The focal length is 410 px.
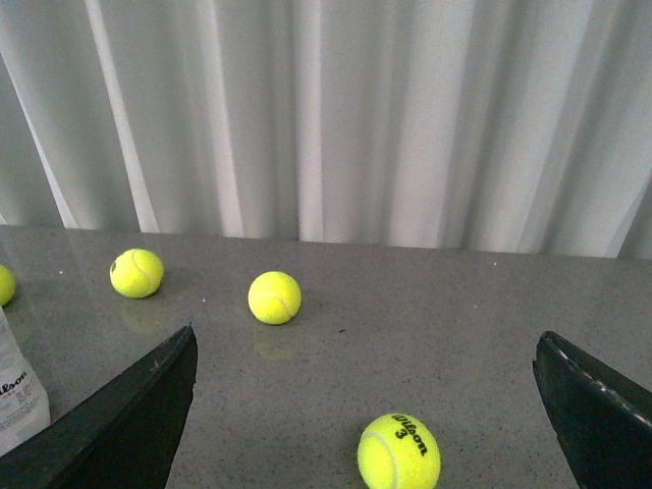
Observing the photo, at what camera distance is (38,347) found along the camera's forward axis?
484mm

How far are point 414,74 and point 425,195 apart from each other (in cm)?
18.9

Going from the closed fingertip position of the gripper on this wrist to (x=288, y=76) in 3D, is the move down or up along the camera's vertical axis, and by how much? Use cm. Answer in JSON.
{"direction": "up", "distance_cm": 27.8}

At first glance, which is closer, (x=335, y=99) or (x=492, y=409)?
(x=492, y=409)

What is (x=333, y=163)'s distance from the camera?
2.120 feet

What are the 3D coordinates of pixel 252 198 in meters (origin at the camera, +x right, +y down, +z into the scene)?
(-0.127, -0.088, 0.693)

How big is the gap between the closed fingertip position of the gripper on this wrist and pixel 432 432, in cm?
34.5

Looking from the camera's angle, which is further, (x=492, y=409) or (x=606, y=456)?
(x=492, y=409)

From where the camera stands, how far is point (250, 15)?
55.4cm

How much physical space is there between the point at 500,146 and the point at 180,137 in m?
0.523

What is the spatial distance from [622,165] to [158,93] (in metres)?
0.734

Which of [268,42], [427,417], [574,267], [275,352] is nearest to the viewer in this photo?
[427,417]

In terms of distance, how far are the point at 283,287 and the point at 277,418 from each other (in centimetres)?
15.6

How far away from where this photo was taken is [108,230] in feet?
2.453

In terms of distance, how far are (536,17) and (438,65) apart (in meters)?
0.138

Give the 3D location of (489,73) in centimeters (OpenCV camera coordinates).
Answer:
(23.9, -25.8, 59.1)

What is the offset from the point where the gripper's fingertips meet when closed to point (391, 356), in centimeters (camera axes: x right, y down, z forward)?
(6.9, 10.4, 38.1)

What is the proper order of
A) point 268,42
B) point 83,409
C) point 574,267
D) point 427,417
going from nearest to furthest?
point 83,409, point 427,417, point 268,42, point 574,267

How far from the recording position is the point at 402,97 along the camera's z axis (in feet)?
1.987

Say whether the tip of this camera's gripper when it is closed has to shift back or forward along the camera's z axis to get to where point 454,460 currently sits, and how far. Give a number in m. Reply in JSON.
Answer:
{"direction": "forward", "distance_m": 0.267}

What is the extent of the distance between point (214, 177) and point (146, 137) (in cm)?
12.2

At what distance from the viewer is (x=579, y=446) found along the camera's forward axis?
84 millimetres

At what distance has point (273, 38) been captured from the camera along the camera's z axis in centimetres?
57.6

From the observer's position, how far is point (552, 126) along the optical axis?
0.597 metres

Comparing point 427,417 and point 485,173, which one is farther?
point 485,173

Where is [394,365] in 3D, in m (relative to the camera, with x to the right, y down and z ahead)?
(0.079, 0.134, 0.468)

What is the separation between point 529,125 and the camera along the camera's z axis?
608 mm
